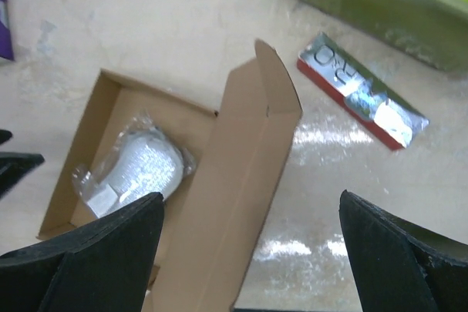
distance left right from fingers to the box at (446, 31)?
a: right by 202mm
b: left by 202mm
-> a
Project the fingertip-to-box at (446, 31) vector onto the approach axis: how long is it?
a: 221mm
b: 126mm
-> a
